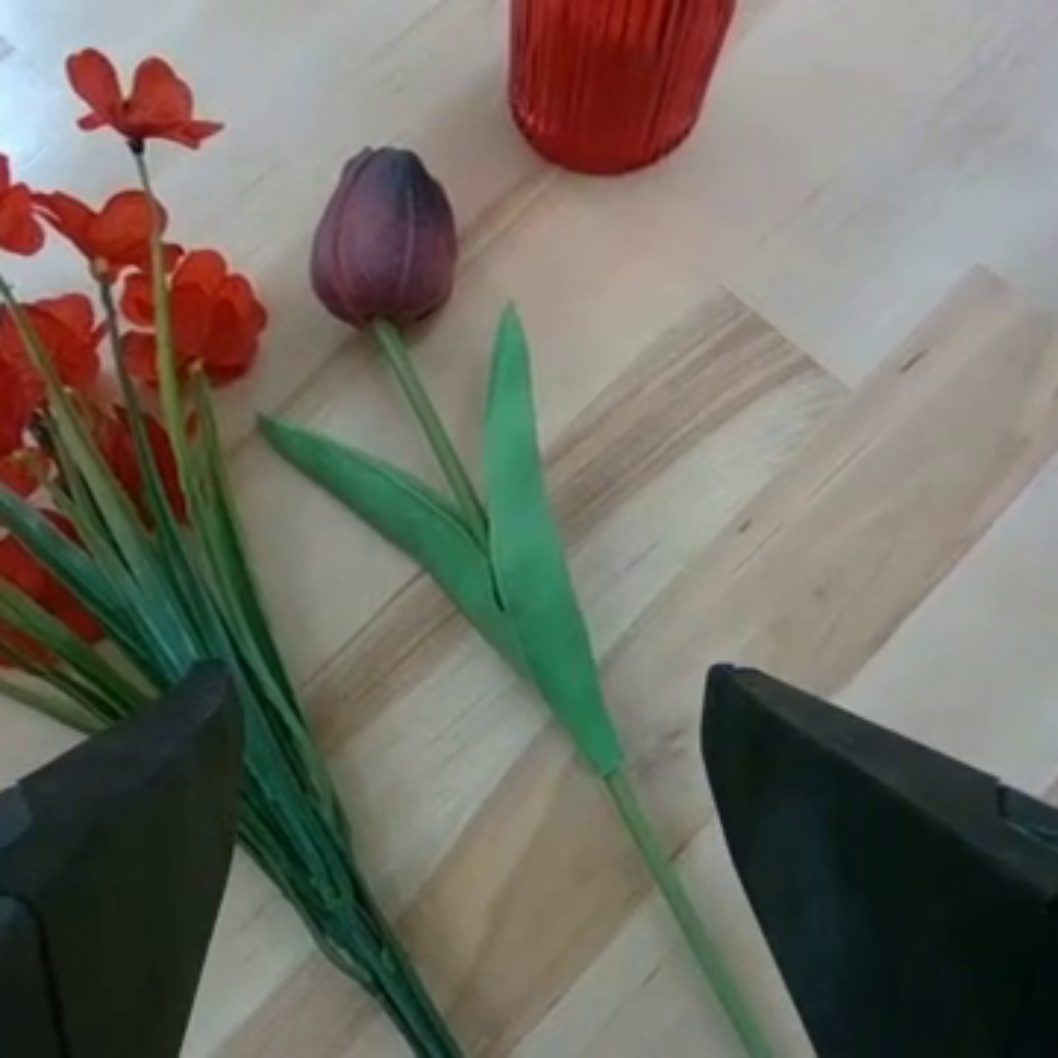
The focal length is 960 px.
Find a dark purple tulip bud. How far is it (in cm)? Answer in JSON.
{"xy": [386, 248], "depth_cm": 22.0}
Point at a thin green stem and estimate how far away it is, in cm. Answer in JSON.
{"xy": [706, 950], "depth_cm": 19.9}
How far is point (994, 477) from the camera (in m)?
0.222
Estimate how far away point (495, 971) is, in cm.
20.4
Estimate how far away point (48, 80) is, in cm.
27.4
